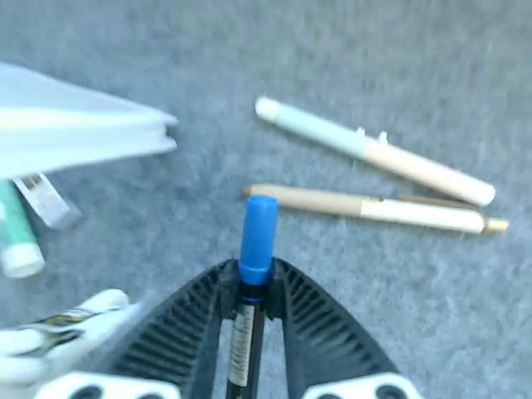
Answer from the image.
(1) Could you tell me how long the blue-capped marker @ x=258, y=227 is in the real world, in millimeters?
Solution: 29 mm
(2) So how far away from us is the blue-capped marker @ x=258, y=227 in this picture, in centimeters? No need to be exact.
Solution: 12 cm
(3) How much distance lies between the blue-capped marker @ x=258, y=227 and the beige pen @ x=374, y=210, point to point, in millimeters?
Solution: 106 mm
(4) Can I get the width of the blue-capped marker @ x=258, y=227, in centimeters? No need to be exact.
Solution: 1 cm
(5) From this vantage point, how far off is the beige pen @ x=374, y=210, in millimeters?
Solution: 207 mm
